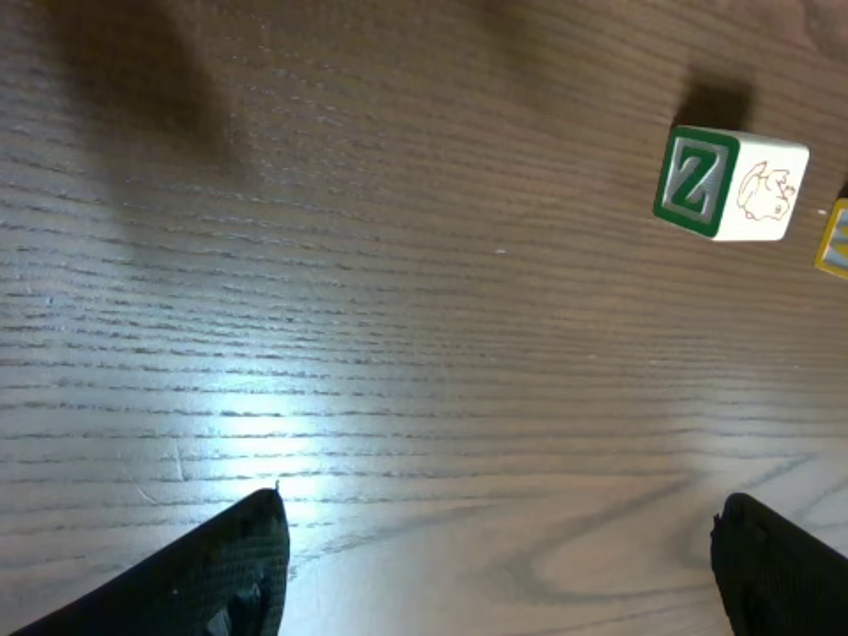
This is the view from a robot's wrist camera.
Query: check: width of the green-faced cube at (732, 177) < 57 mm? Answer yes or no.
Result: Yes
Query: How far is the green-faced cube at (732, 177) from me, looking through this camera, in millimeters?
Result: 164 mm
